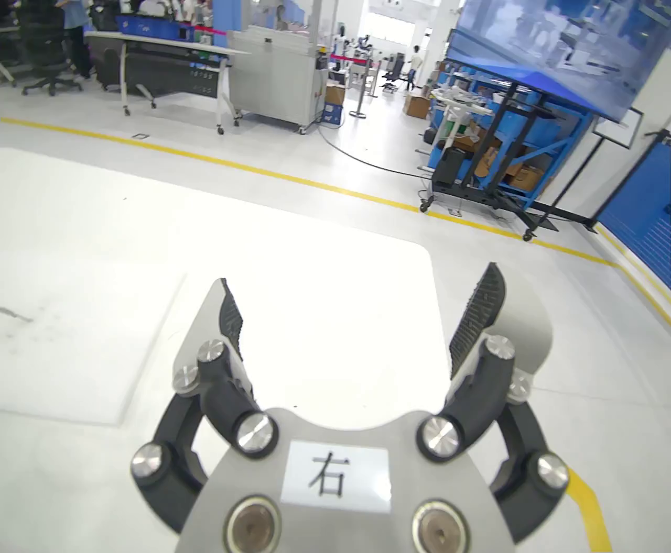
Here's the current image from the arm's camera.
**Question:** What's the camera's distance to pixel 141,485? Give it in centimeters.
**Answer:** about 5.3 cm

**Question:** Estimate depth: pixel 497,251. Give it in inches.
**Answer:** about 73.8 in

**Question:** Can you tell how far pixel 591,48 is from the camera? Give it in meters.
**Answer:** about 1.382 m

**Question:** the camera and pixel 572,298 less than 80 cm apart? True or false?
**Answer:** false

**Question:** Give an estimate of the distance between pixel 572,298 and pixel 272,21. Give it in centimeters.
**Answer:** about 381.2 cm

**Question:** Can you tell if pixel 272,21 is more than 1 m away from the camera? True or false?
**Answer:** true

